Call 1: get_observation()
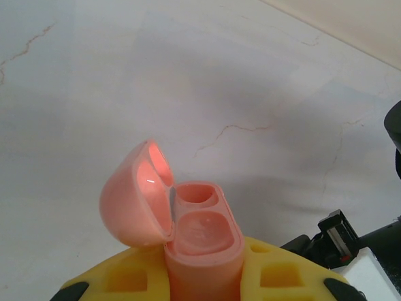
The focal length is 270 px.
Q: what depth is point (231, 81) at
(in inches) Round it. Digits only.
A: 14
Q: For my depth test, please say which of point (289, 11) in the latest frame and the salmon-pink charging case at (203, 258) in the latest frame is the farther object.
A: point (289, 11) in the latest frame
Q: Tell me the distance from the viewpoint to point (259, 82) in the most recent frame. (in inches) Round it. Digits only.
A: 15
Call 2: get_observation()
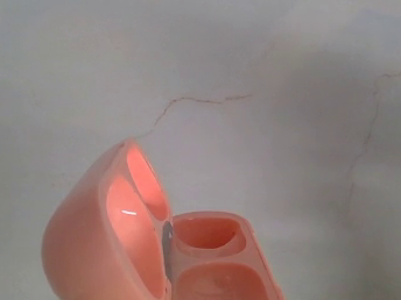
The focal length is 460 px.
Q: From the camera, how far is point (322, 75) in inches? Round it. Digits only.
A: 16
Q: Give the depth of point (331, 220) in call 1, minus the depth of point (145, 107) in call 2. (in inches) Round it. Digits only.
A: -4
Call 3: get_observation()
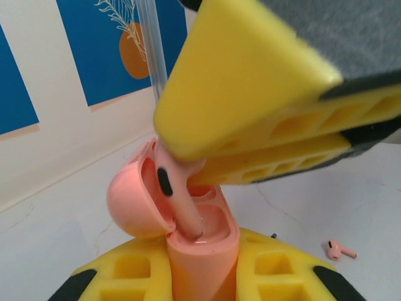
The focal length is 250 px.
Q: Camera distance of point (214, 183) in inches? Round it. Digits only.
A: 3
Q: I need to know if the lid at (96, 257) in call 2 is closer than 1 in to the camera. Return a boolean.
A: False
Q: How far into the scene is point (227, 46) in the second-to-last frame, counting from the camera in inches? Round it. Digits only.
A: 14
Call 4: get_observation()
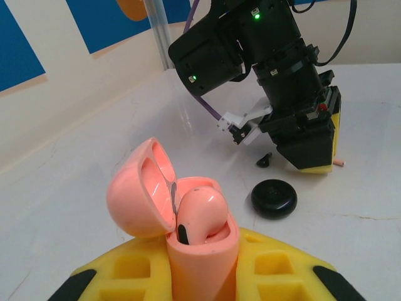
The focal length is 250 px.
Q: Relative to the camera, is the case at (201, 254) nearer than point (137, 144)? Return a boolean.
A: True
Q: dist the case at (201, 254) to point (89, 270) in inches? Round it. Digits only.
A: 1
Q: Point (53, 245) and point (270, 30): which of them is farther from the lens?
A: point (53, 245)
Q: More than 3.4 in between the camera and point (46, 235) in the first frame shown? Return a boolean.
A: True
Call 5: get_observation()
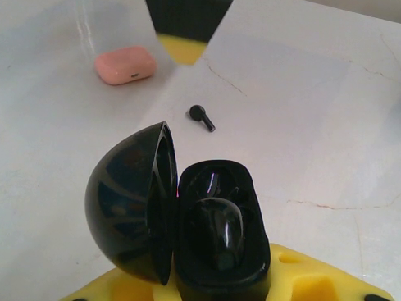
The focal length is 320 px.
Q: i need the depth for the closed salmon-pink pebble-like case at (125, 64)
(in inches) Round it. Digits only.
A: 13
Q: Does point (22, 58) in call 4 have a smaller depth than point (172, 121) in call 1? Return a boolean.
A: False
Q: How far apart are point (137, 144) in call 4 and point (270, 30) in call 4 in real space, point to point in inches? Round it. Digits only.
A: 12
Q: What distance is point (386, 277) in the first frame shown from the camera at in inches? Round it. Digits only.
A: 6
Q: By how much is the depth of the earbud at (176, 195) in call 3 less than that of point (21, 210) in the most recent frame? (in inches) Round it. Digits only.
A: 7
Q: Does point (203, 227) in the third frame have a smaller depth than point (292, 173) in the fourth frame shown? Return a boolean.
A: True
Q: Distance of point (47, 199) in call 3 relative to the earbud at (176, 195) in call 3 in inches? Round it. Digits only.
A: 20
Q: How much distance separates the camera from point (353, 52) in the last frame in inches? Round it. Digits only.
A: 17
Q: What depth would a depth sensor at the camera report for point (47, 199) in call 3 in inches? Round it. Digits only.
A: 19
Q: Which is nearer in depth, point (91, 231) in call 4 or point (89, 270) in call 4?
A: point (89, 270) in call 4
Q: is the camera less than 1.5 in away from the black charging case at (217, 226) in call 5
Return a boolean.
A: False
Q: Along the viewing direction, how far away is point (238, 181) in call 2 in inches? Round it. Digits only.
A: 12
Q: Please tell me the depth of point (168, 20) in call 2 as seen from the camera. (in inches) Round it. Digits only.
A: 14
